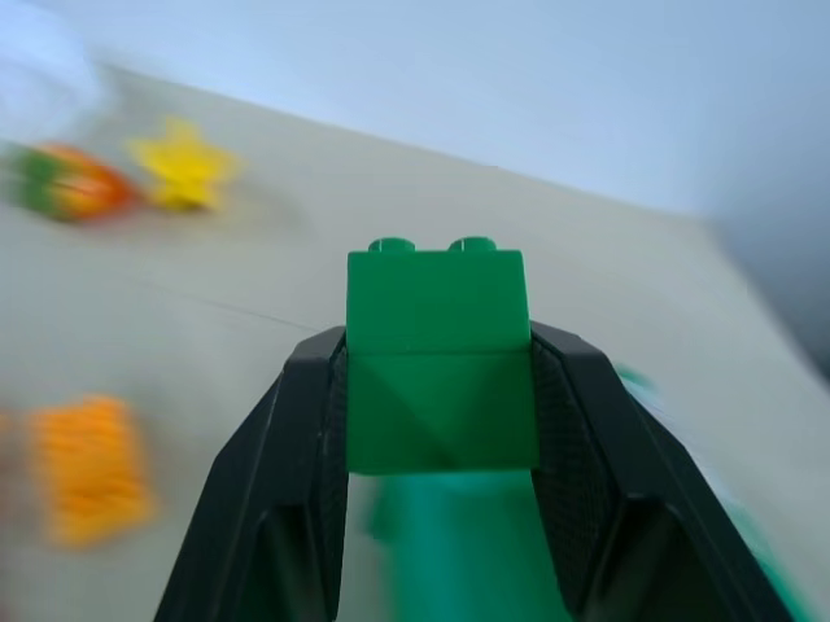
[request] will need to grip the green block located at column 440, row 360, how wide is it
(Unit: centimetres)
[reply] Around 3.1 centimetres
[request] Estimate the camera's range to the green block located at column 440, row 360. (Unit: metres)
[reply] Around 0.088 metres
